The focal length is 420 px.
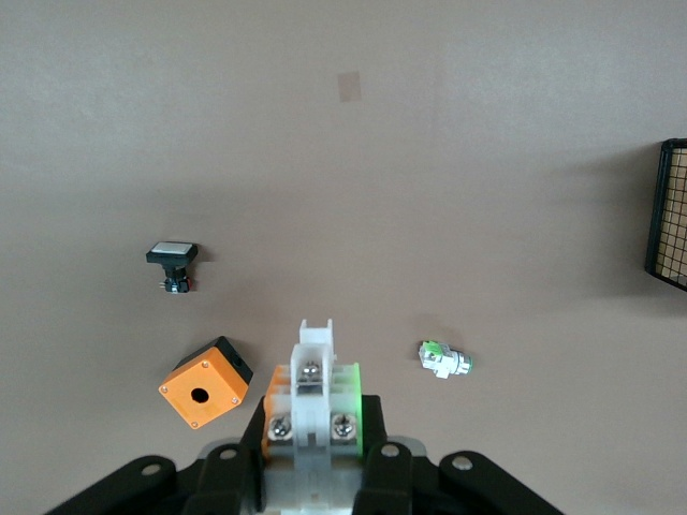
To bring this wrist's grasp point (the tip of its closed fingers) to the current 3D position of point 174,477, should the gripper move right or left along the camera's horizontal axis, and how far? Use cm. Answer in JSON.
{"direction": "left", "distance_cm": 3.6}

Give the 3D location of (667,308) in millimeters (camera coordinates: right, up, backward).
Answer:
(406, -59, -523)

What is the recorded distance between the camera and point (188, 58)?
447 mm

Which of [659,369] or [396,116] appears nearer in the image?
[396,116]

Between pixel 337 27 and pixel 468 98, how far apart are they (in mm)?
159

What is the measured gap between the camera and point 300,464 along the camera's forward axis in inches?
4.85

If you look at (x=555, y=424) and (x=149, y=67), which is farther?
(x=555, y=424)

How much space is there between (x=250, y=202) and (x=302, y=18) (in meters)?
0.205

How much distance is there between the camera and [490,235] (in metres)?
0.500

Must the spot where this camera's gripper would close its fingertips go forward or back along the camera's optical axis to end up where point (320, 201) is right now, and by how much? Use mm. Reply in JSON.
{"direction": "forward", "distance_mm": 327}

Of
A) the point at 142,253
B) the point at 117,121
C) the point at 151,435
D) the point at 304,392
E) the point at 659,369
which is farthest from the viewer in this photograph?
the point at 151,435

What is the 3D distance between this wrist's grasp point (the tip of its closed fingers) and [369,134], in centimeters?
36.8

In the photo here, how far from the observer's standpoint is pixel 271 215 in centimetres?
49.8

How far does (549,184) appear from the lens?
0.480 metres

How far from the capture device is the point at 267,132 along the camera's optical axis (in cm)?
46.9

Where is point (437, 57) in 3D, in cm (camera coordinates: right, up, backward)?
(9.7, 21.9, -44.2)

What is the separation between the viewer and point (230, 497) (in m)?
0.091

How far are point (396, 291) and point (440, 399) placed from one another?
173mm

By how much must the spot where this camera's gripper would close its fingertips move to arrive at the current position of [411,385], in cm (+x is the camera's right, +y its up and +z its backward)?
(9.8, -10.6, -40.0)

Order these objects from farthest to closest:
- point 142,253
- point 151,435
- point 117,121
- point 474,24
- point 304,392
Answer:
point 151,435 > point 142,253 > point 117,121 > point 474,24 > point 304,392

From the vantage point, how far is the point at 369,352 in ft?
1.806

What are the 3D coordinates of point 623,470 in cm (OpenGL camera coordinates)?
(40.1, -30.3, -59.9)

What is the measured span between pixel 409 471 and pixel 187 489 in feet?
0.192

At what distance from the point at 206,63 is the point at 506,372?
527 mm

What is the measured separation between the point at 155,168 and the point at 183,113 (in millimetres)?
74

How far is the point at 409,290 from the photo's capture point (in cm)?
52.3
